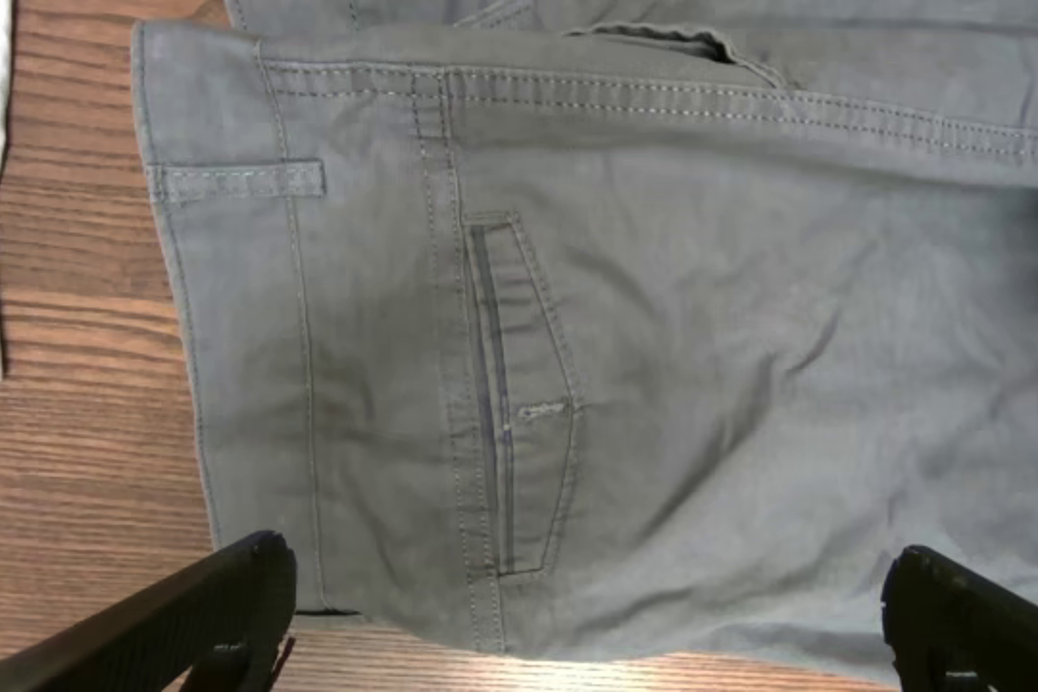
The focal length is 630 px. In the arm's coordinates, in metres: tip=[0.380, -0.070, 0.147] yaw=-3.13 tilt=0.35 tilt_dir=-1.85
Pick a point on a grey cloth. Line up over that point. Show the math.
Grey cloth: pixel (658, 337)
Going straight down, the gripper lands at: (553, 388)
Error right in the image ≈ 0.042 m
Error up in the image ≈ 0.020 m
Image right, in the arm's axes = (cos(yaw), sin(yaw)) = (cos(-3.13), sin(-3.13)) = (-1.000, -0.012)
Image up, in the arm's axes = (-sin(yaw), cos(yaw)) = (0.012, -1.000)
Move = error right × image right + error up × image up = 0.042 × (-1.000, -0.012) + 0.020 × (0.012, -1.000) = (-0.042, -0.021) m
Goal = tip + move = (0.380, -0.070) + (-0.042, -0.021) = (0.338, -0.091) m
Length of the move = √((-0.042)² + (-0.021)²) = 0.047 m
Already lined up (within 0.02 m)? 0.047 ≥ 0.02, so no
